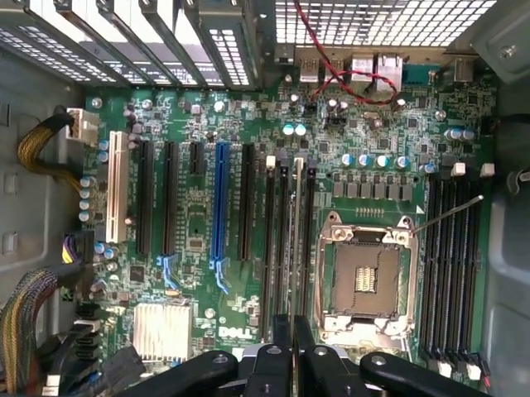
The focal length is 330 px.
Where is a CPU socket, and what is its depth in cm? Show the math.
Location: (364, 281)
Edges: (315, 280), (416, 286)
Apparent span = sqrt((416 - 315)**2 + (286 - 280)**2) = 101 px
Physical span ~ 7.9 cm
Depth = focal length * physical span / apparent span = 330 * 7.9 / 101 = 25.8 cm
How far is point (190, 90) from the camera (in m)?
0.261
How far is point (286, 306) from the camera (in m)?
0.259
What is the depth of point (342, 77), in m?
0.242
